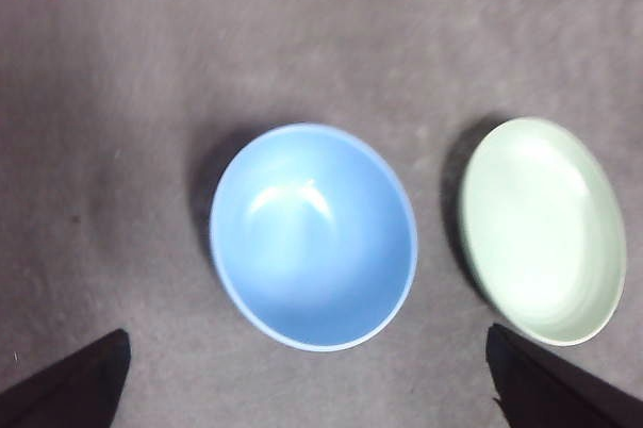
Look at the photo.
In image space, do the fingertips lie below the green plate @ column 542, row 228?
Yes
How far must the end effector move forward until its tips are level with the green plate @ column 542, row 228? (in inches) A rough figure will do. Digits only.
12
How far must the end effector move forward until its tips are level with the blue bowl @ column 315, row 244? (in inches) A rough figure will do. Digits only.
8
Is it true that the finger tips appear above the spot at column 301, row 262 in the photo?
No
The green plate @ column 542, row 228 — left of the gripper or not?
No
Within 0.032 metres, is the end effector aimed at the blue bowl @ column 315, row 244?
No
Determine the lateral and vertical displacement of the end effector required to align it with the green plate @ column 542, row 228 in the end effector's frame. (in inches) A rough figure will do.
8 to the right, 4 down
